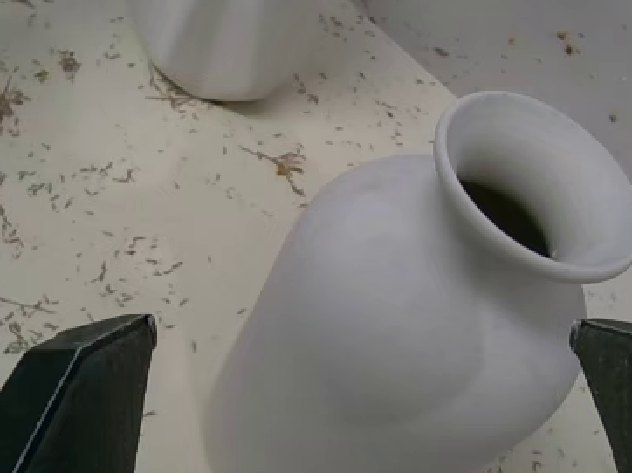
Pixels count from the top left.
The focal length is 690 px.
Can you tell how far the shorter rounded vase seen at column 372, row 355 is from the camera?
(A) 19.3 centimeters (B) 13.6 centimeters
B
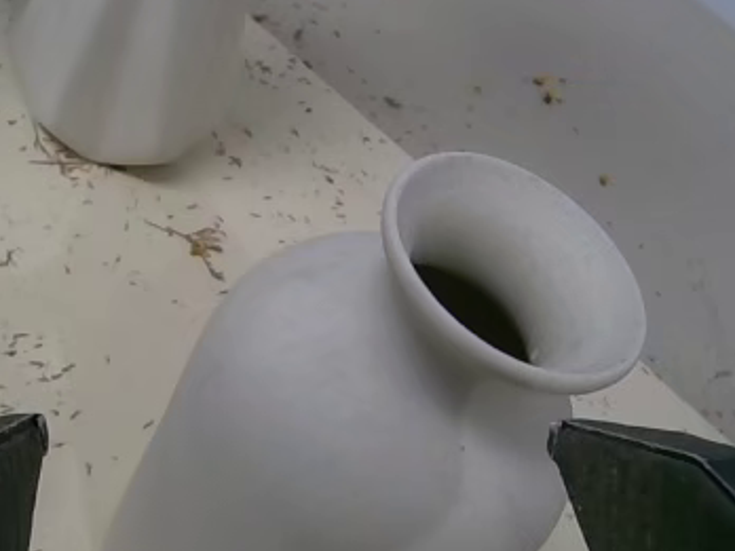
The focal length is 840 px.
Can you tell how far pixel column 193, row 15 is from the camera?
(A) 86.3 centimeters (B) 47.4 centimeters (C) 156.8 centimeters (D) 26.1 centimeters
D
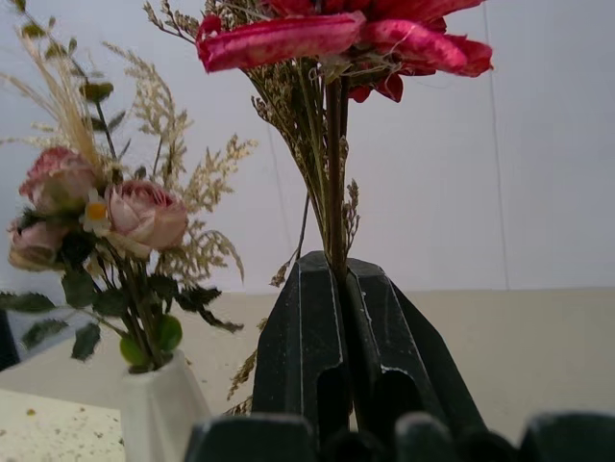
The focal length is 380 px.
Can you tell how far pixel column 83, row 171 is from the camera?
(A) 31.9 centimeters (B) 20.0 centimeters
B
